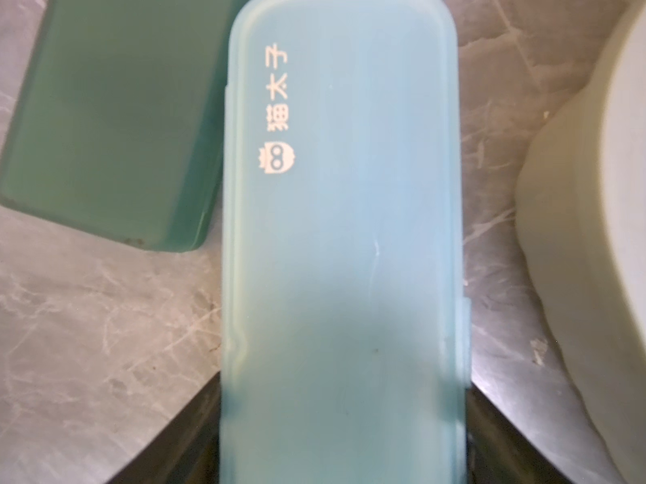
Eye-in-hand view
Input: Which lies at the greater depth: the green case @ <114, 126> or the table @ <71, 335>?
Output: Seen from the camera, of the green case @ <114, 126> and the table @ <71, 335> the further one is the table.
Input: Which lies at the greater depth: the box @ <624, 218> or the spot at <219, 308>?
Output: Seen from the camera, of the box @ <624, 218> and the spot at <219, 308> the further one is the spot at <219, 308>.
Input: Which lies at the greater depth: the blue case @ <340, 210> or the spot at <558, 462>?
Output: Seen from the camera, of the blue case @ <340, 210> and the spot at <558, 462> the further one is the spot at <558, 462>.
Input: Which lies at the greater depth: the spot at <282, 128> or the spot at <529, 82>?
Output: Seen from the camera, of the spot at <282, 128> and the spot at <529, 82> the further one is the spot at <529, 82>.
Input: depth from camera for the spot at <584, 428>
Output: The distance from the camera to the spot at <584, 428> is 10.7 cm.
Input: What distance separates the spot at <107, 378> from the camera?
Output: From where the picture was taken, the spot at <107, 378> is about 12.5 cm away.
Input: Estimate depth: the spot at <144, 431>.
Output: Seen from the camera, the spot at <144, 431> lies at a depth of 12.4 cm.
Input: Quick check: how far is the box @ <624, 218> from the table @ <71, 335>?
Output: The box @ <624, 218> and the table @ <71, 335> sit about 19.4 cm from each other.
